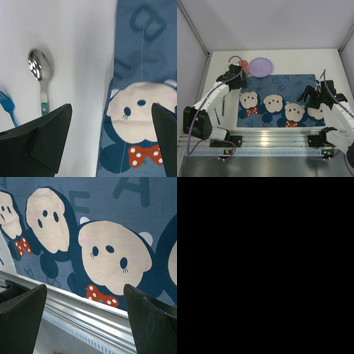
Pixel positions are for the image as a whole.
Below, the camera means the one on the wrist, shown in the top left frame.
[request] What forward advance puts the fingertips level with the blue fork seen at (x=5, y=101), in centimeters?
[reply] 7.7 centimeters forward.
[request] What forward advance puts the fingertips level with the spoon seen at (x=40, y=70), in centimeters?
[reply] 10.2 centimeters forward.
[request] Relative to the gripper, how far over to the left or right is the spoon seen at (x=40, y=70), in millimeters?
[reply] Approximately 124 millimeters to the left.
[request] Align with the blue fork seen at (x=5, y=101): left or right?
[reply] Left, judging by the image.
